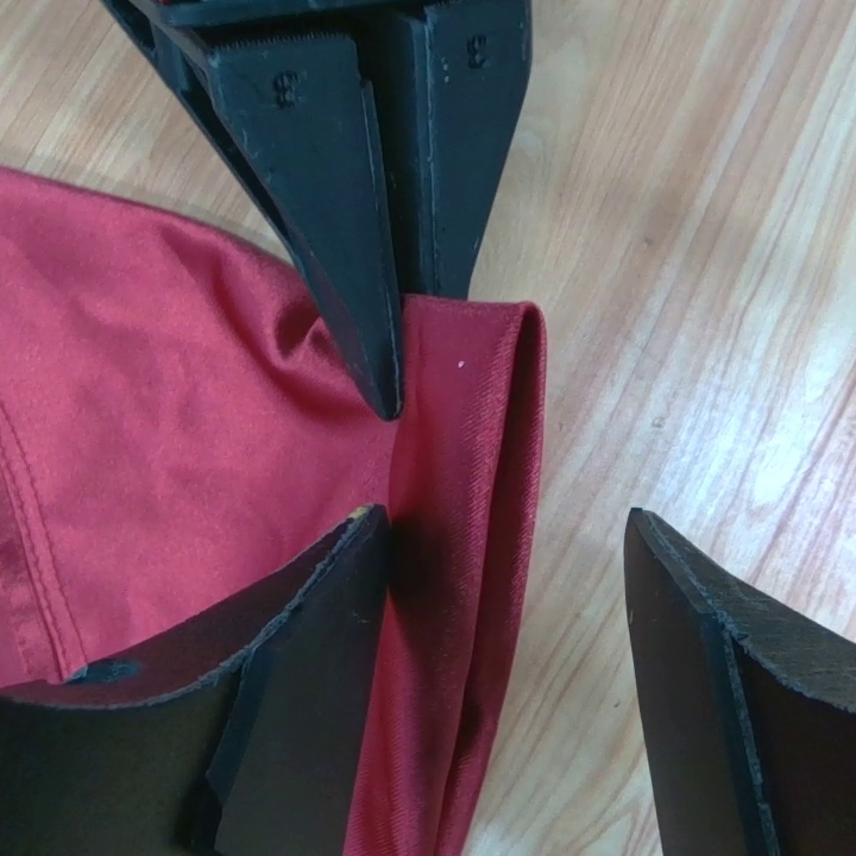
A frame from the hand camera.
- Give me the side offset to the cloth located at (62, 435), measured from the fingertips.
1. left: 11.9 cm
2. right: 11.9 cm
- 1
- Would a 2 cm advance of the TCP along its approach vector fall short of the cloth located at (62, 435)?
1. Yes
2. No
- 1
